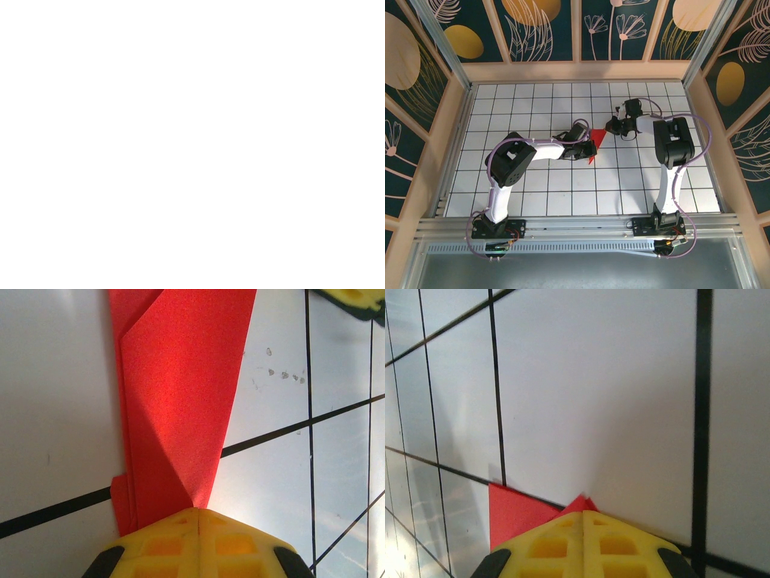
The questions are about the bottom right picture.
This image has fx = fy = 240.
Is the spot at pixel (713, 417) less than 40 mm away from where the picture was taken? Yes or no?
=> no
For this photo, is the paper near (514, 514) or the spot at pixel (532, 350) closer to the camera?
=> The spot at pixel (532, 350), by the look of it.
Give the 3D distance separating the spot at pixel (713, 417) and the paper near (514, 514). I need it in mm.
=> Around 106 mm, point to point.
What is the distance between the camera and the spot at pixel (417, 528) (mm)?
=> 264 mm from the camera.
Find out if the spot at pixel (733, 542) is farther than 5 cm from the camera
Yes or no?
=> yes
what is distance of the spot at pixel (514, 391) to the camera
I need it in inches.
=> 4.6 in from the camera.
